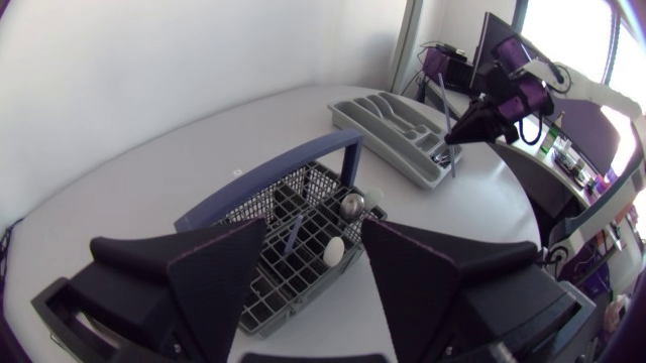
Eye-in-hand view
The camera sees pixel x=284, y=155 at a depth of 7in.
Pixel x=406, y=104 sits 28in from the camera.
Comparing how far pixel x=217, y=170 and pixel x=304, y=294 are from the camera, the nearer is pixel x=304, y=294.
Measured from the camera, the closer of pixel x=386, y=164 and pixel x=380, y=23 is pixel x=386, y=164.
